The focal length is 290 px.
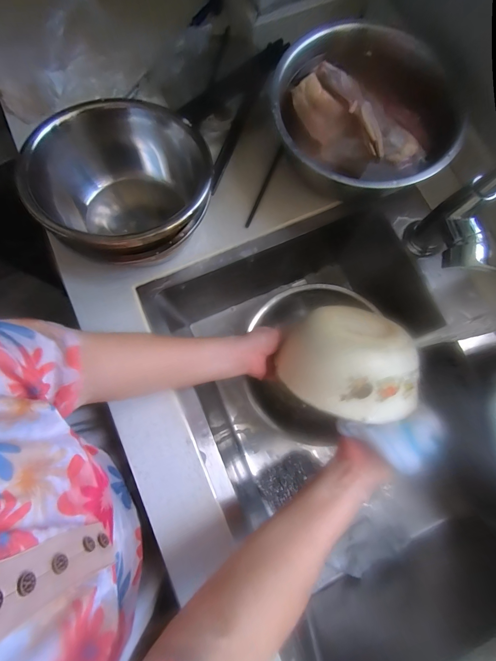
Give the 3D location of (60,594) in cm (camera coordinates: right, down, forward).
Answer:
(-12.0, 16.8, 18.7)

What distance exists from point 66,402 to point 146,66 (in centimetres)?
49.2

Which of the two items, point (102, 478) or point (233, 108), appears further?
point (233, 108)

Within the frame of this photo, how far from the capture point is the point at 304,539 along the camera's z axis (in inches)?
11.20

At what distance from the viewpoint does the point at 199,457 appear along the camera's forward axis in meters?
0.372

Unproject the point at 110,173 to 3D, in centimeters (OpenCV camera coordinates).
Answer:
(-18.1, -20.7, 38.7)

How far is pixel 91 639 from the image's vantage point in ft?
0.607

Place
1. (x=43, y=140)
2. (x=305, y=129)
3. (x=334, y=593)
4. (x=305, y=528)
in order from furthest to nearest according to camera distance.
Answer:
(x=334, y=593) → (x=305, y=129) → (x=43, y=140) → (x=305, y=528)

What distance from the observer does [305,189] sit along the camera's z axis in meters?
0.434

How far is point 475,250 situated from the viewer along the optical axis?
345mm

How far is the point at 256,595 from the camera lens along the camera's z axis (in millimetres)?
250

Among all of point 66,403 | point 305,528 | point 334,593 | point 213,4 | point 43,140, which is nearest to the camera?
point 66,403

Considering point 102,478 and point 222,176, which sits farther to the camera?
point 222,176

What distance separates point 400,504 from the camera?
21.09 inches

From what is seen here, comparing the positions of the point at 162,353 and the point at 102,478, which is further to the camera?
the point at 162,353

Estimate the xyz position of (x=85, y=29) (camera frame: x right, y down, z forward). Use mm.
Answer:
(-234, -435, 423)

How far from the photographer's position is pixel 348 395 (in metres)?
0.347

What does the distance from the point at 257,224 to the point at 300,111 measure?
0.526 feet

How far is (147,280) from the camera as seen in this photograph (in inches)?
16.47

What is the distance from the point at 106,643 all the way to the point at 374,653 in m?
0.502

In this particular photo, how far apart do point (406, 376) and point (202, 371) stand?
247 mm

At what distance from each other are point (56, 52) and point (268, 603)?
2.293 ft

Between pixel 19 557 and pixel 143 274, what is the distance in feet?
1.050
